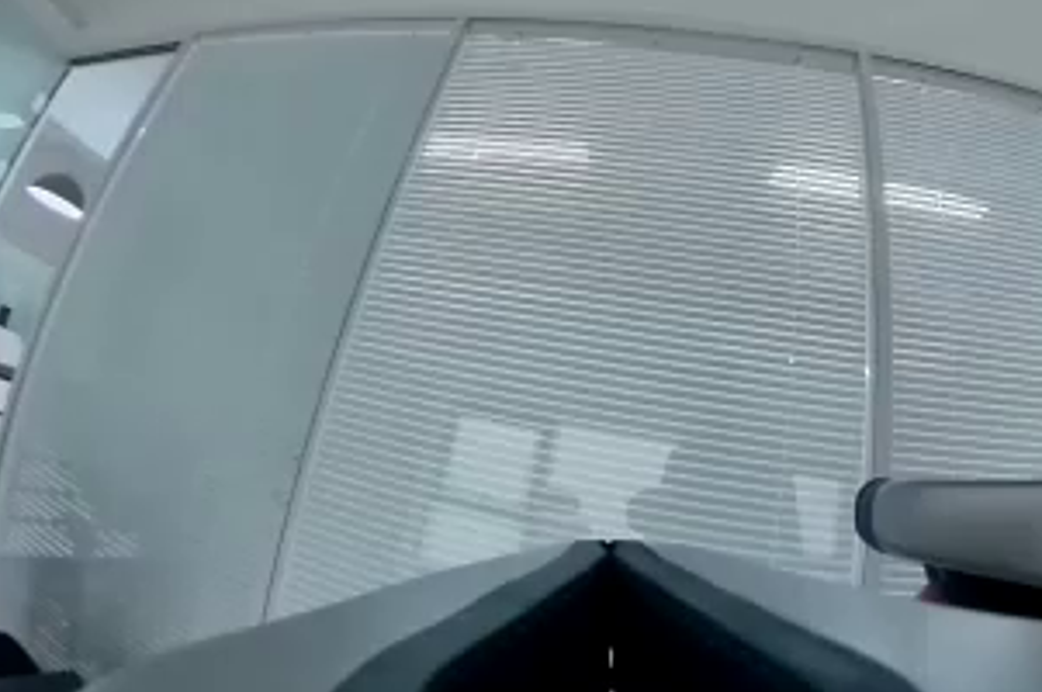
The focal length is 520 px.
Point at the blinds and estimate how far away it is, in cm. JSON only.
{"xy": [659, 309], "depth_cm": 103.9}
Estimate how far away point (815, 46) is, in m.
1.270
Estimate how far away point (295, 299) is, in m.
1.112
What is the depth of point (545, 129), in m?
1.227
